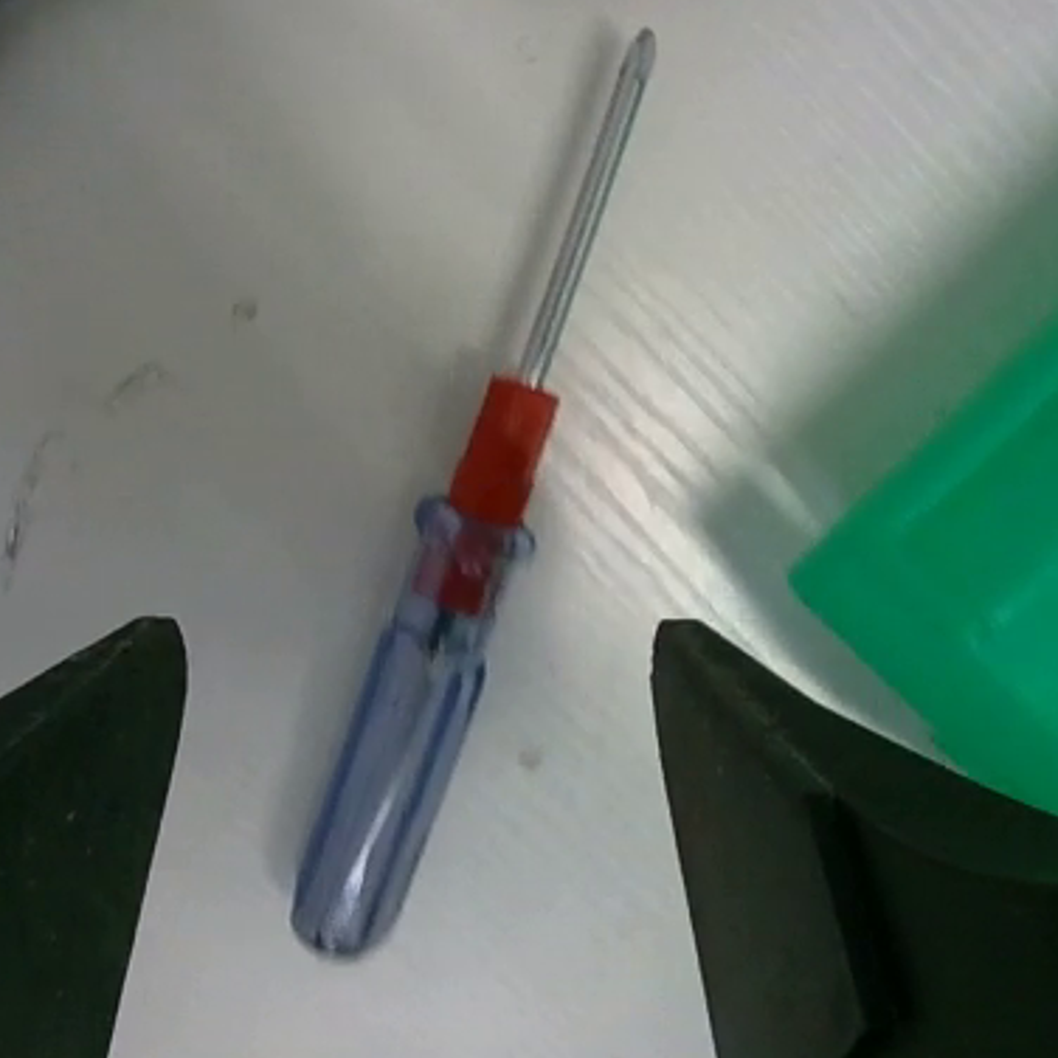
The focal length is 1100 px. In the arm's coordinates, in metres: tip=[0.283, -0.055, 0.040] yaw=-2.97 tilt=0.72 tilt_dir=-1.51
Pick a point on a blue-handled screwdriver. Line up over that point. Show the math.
Blue-handled screwdriver: pixel (429, 673)
Spot straight below the gripper: (405, 591)
Gap right in the picture ~ 0.004 m
Gap up in the picture ~ -0.014 m
Picture right, in the arm's axes = (cos(yaw), sin(yaw)) = (cos(-2.97), sin(-2.97)) = (-0.985, -0.171)
Picture up, in the arm's axes = (-sin(yaw), cos(yaw)) = (0.171, -0.985)
Move = gap right * picture right + gap up * picture up = 0.004 * (-0.985, -0.171) + (-0.014) * (0.171, -0.985) = (-0.006, 0.013) m
New position = tip + move = (0.283, -0.055) + (-0.006, 0.013) = (0.277, -0.042) m
Distance to move = sqrt((-0.006)**2 + 0.013**2) = 0.014 m
Lined up to begin with (within 0.02 m)? 0.014 < 0.02, so yes
